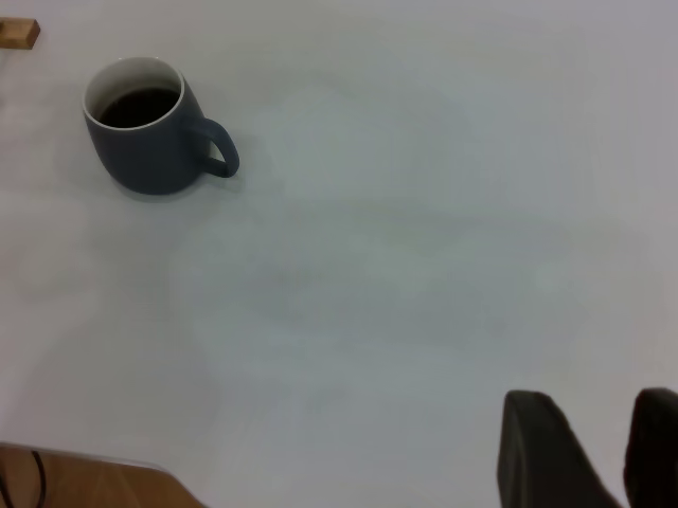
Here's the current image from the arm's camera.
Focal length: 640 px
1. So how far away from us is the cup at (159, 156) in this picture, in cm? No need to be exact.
54 centimetres
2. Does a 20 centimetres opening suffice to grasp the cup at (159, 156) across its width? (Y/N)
Y
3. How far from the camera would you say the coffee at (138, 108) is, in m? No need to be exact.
0.57 metres
